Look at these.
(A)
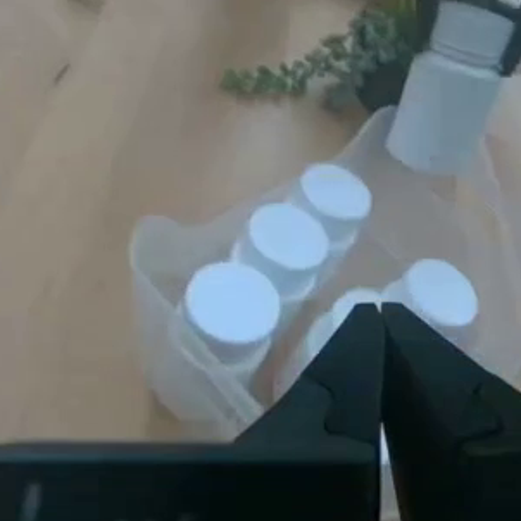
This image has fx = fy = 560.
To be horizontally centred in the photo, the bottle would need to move left.
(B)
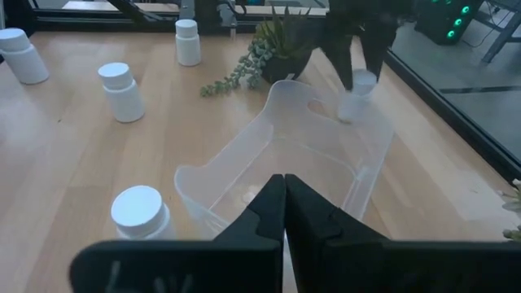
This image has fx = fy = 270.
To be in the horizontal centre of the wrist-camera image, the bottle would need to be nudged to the right.
